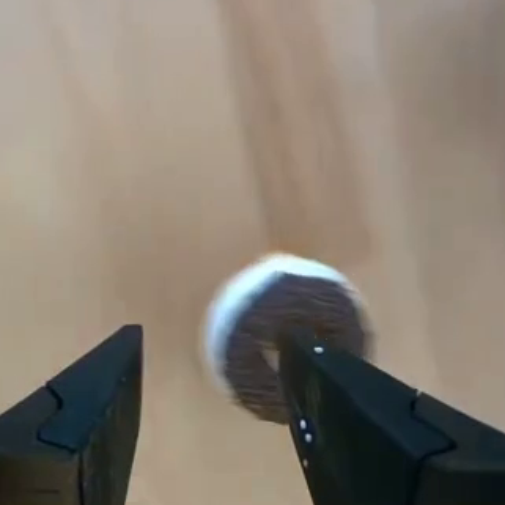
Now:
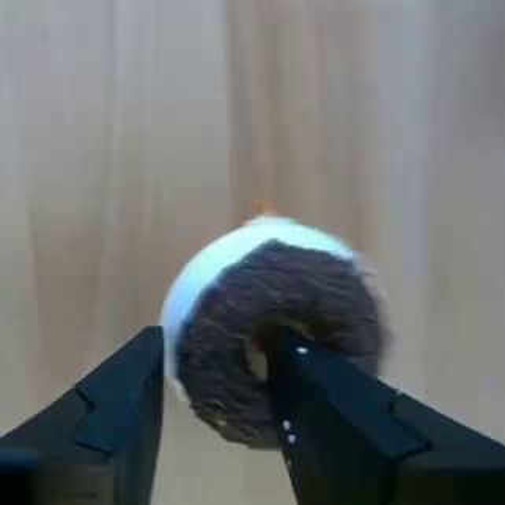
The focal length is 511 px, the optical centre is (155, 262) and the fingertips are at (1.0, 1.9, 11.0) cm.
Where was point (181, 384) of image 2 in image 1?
[226, 379]
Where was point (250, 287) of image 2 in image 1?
[266, 306]
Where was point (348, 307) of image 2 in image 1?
[339, 316]
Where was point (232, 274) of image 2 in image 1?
[251, 298]
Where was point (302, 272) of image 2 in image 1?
[303, 294]
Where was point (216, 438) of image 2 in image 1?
[251, 418]
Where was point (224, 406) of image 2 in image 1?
[255, 394]
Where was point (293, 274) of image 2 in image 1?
[296, 295]
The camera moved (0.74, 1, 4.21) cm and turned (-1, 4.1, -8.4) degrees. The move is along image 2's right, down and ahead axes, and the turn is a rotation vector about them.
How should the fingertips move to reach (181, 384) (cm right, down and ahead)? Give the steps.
In image 1: (226, 379)
Lens distortion: small
Without the rotation = (226, 379) rotated by (1, -4.1, 8.4) degrees = (172, 375)
Disparity in x = 172 - 181 = -9 px, too small to triangulate
Depth by eye ≈ 9.7 cm
Right of the camera = (x - centre x) × depth / focal length = (181 - 155) × 9.7 / 511 = 0.5 cm
Down from the camera = (y - centre y) × depth / focal length = (384 - 262) × 9.7 / 511 = 2.3 cm
From the fingertips = (right, down, depth) - fingertips = (0.5, 2.3, 9.7) - (1.0, 1.9, 11.0) = (-0.5, 0.4, -1.3) cm
If I closed now, would that point be between the fingertips? yes
